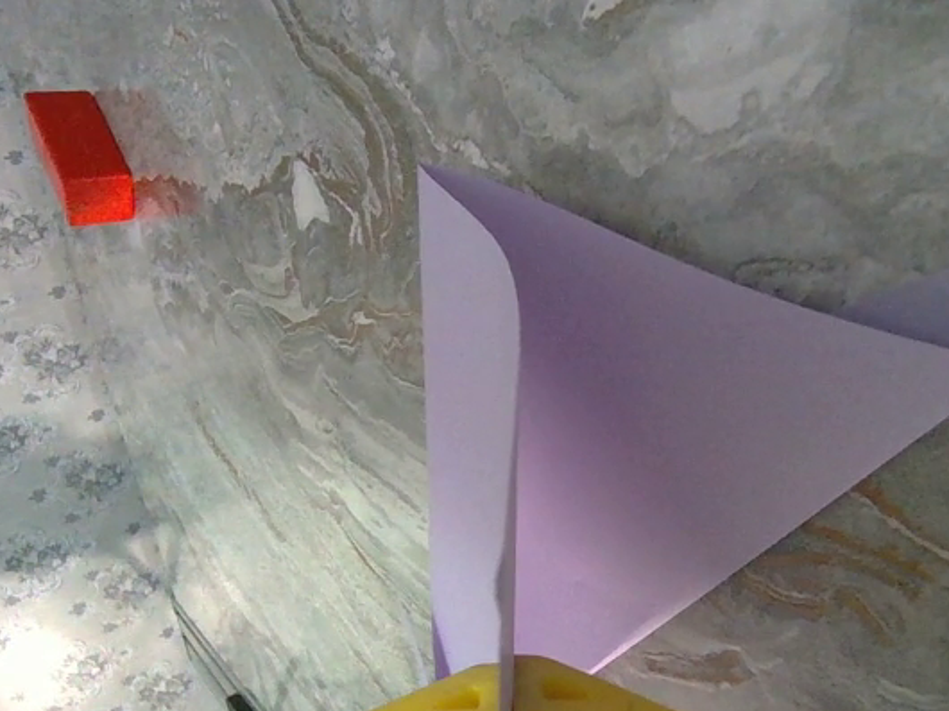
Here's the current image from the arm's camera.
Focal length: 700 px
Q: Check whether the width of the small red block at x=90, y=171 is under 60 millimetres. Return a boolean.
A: True
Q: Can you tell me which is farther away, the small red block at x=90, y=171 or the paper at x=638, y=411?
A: The small red block
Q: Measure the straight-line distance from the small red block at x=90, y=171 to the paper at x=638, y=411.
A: 32.4 centimetres
